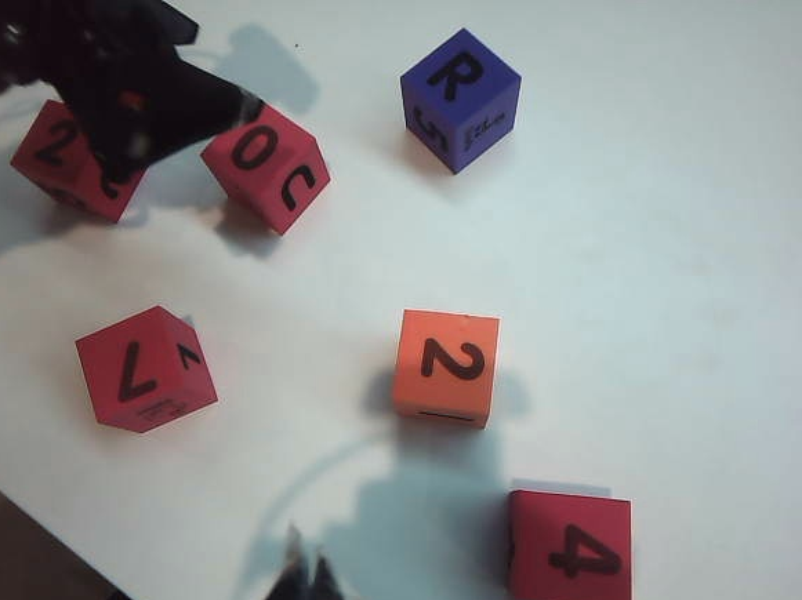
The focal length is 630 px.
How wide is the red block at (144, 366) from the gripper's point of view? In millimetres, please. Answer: 68mm
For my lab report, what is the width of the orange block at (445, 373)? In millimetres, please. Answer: 50mm
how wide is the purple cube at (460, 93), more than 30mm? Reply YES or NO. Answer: YES
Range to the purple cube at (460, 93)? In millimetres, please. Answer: 364mm
